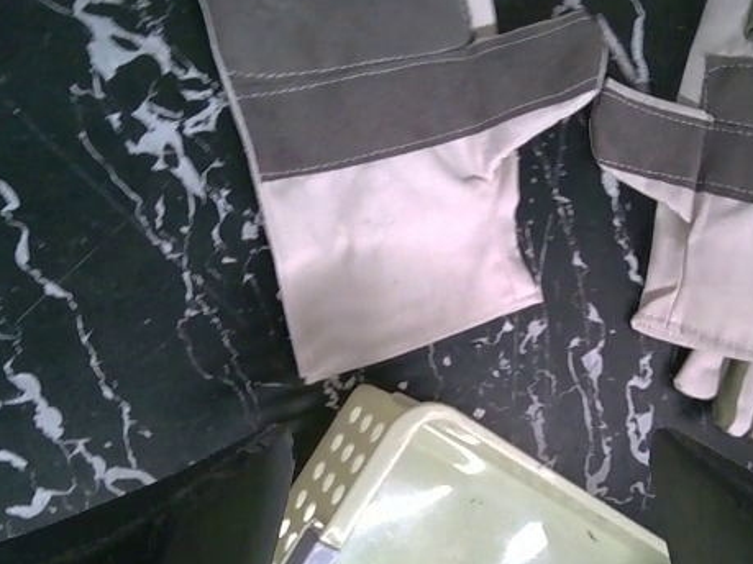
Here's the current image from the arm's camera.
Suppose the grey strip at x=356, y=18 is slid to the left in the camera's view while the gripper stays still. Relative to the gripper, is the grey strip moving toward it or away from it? Away from it
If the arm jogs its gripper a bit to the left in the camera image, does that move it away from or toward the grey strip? Toward
